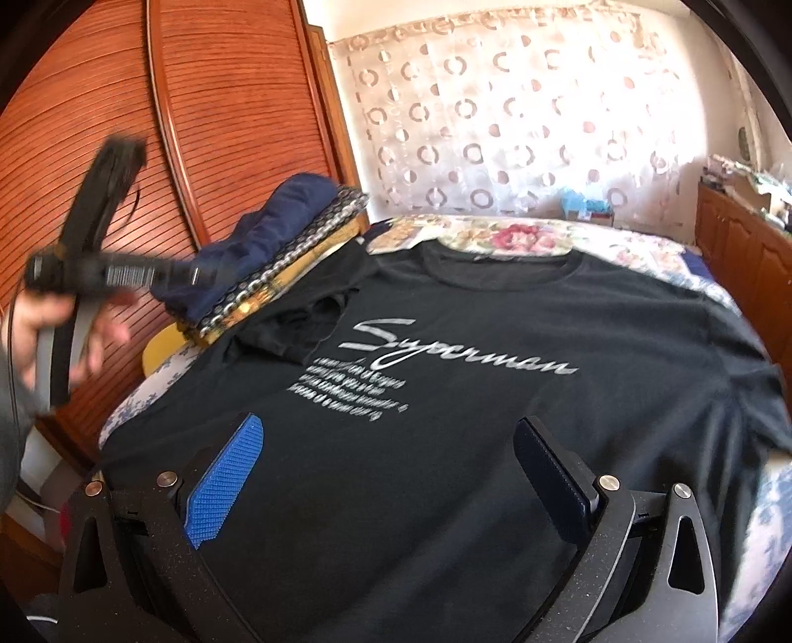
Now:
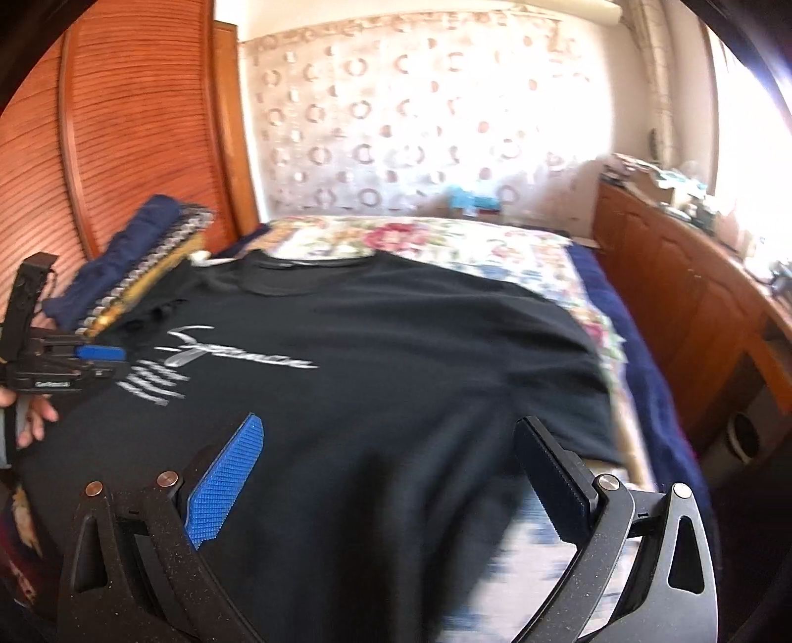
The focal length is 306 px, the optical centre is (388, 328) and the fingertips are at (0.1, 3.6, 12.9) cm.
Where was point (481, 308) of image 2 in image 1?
[695, 315]
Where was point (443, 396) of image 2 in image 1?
[691, 399]
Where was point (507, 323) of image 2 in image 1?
[715, 330]
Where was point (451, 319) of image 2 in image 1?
[676, 324]
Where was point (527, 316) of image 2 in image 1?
[726, 324]
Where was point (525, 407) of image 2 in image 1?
[746, 408]
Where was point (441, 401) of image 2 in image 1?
[692, 404]
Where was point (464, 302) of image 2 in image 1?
[679, 308]
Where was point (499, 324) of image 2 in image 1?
[709, 331]
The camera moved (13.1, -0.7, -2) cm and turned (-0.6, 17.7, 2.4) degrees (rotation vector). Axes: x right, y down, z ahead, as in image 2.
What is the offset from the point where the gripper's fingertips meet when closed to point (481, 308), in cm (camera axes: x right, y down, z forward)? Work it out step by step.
Match in image 1: (695, 315)
Lens distortion: too large to triangulate
Depth by eye ≈ 25.9 cm
Right of the camera ≈ 8.2 cm
Down from the camera ≈ -1.7 cm
Offset = (right, down, depth) - fingertips = (8.2, -1.7, 25.9) - (0.1, 3.6, 12.9) = (8.1, -5.3, 13.0) cm
Between the fingers? no
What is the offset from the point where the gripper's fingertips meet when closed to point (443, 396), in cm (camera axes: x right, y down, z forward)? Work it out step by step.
Match in image 1: (691, 399)
Lens distortion: too large to triangulate
Depth by eye ≈ 20.2 cm
Right of the camera ≈ 3.8 cm
Down from the camera ≈ 4.7 cm
Offset = (right, down, depth) - fingertips = (3.8, 4.7, 20.2) - (0.1, 3.6, 12.9) = (3.7, 1.1, 7.3) cm
Between the fingers? no
